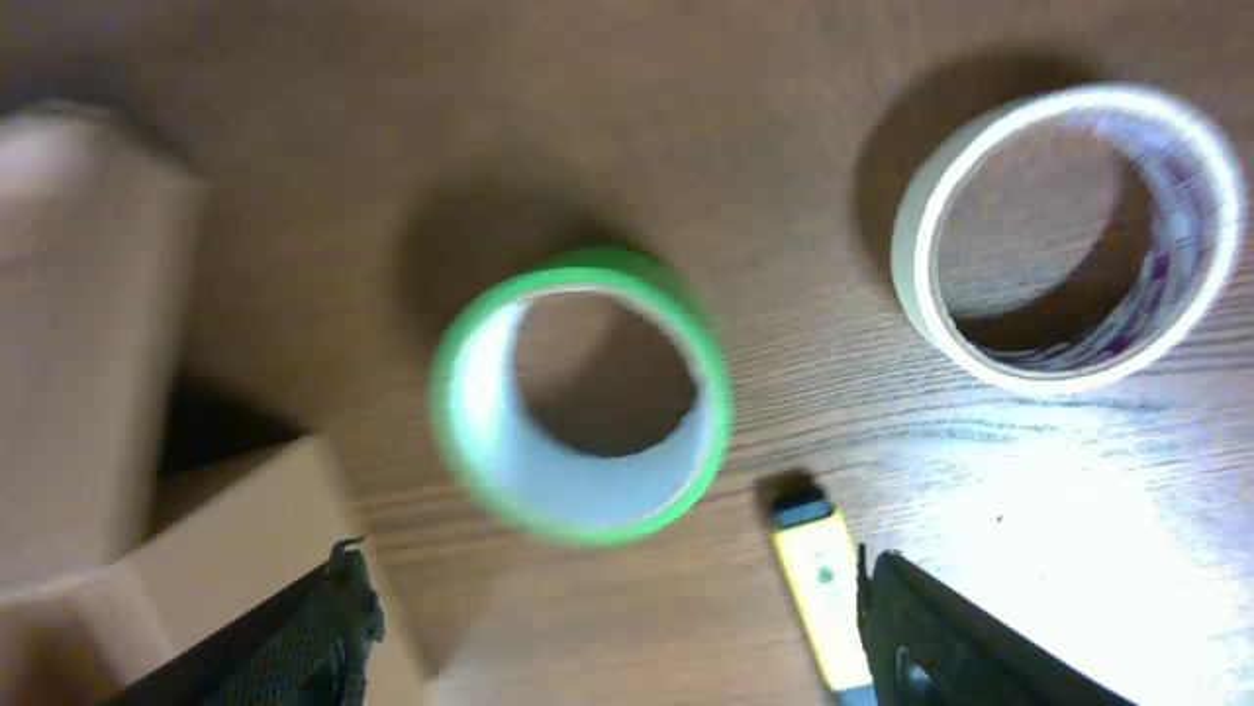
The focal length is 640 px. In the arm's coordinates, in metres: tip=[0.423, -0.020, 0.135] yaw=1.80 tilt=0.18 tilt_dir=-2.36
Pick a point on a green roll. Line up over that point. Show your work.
Green roll: at (584, 499)
Spot straight below the gripper: (660, 337)
Error right in the image: about -0.024 m
Error up in the image: about -0.052 m
Image right, in the arm's axes = (cos(yaw), sin(yaw)) = (cos(1.80), sin(1.80)) = (-0.227, 0.974)
Image up, in the arm's axes = (-sin(yaw), cos(yaw)) = (-0.974, -0.227)
Move = error right * image right + error up * image up = -0.024 * (-0.227, 0.974) + (-0.052) * (-0.974, -0.227) = (0.056, -0.012) m
Target = tip + move = (0.423, -0.020) + (0.056, -0.012) = (0.479, -0.032) m
Length of the move = sqrt(0.056^2 + (-0.012)^2) = 0.057 m
Already lined up (within 0.02 m)? 0.057 >= 0.02, so no
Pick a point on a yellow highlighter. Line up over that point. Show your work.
Yellow highlighter: at (816, 555)
Spot straight below the gripper: (660, 337)
Error right in the image: about 0.060 m
Error up in the image: about -0.080 m
Image right, in the arm's axes = (cos(yaw), sin(yaw)) = (cos(1.80), sin(1.80)) = (-0.227, 0.974)
Image up, in the arm's axes = (-sin(yaw), cos(yaw)) = (-0.974, -0.227)
Move = error right * image right + error up * image up = 0.060 * (-0.227, 0.974) + (-0.080) * (-0.974, -0.227) = (0.064, 0.077) m
Target = tip + move = (0.423, -0.020) + (0.064, 0.077) = (0.487, 0.057) m
Length of the move = sqrt(0.064^2 + 0.077^2) = 0.100 m
Already lined up (within 0.02 m)? 0.100 >= 0.02, so no
